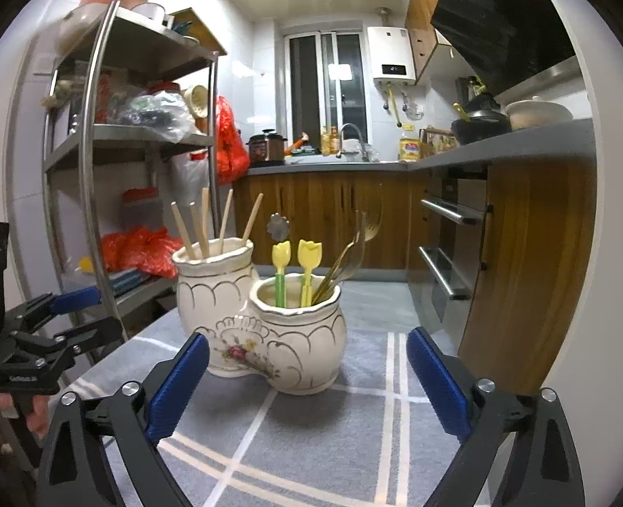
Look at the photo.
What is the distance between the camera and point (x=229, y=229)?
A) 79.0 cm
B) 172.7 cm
B

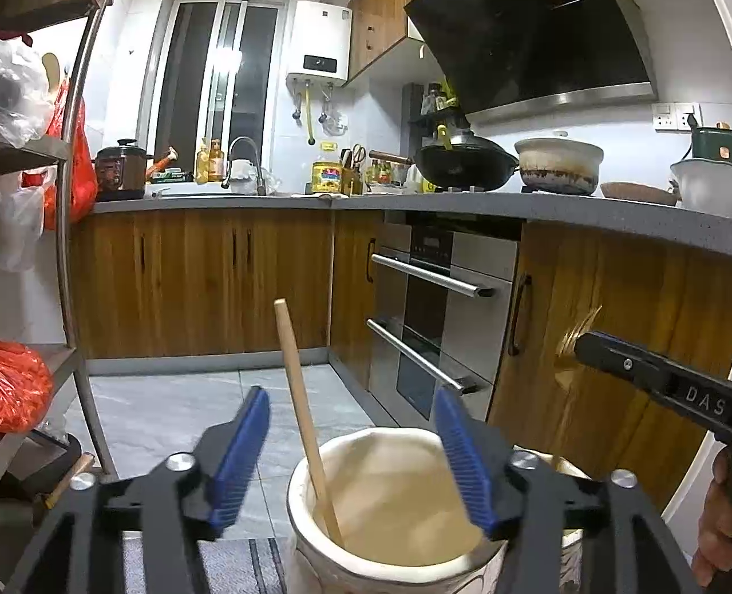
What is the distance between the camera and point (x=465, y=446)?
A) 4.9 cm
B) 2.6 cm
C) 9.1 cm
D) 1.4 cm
C

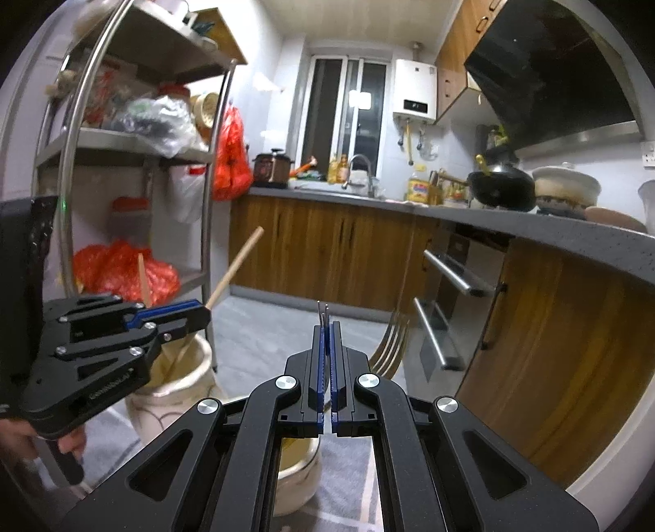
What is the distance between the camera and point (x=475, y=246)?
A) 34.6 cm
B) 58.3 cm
B

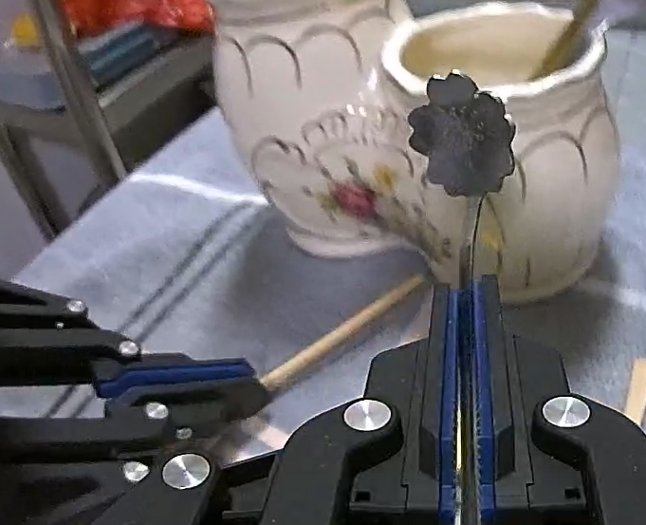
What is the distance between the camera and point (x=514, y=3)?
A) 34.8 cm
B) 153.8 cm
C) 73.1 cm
B

